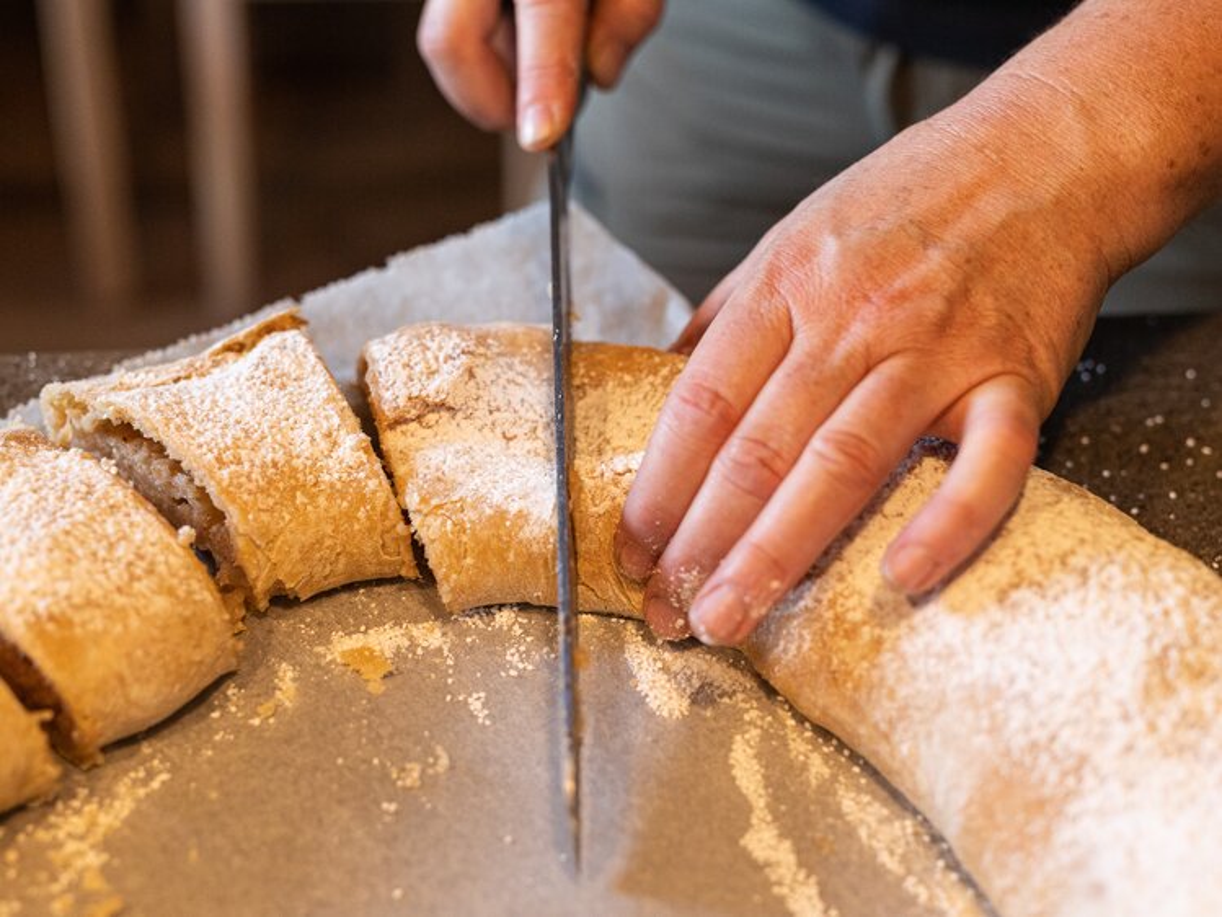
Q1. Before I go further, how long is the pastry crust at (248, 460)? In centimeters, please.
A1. 10.2

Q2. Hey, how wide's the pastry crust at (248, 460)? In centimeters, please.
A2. 5.7

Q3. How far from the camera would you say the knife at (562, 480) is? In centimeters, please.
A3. 48.2

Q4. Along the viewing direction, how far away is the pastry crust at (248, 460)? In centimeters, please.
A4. 48.0

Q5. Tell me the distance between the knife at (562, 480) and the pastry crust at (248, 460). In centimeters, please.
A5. 7.7

